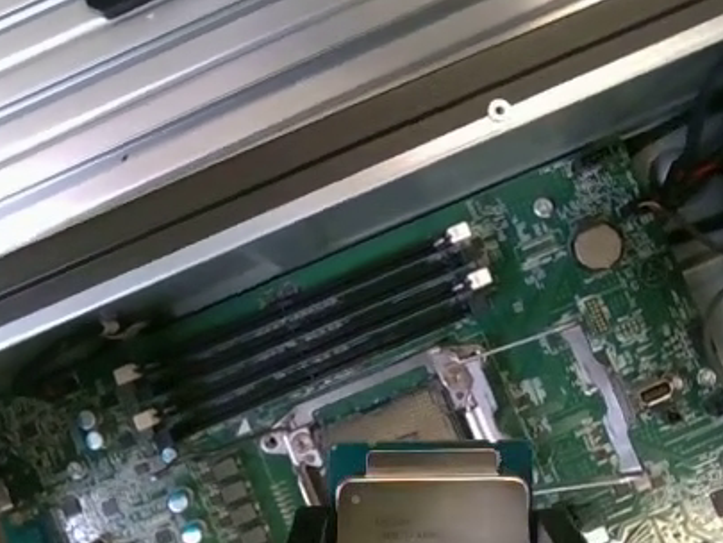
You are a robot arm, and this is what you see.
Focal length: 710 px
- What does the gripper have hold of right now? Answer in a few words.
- A computer processor chip
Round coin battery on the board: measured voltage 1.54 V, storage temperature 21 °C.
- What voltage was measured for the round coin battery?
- The coin battery's measured voltage was 1.54 V.
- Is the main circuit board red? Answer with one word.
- No
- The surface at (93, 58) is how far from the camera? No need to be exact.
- Approx. 34 cm.
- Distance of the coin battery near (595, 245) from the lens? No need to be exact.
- Approx. 30 cm.
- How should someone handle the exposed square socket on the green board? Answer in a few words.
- Avoid touching its delicate contacts
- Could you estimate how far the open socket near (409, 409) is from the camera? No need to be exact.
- Approx. 29 cm.
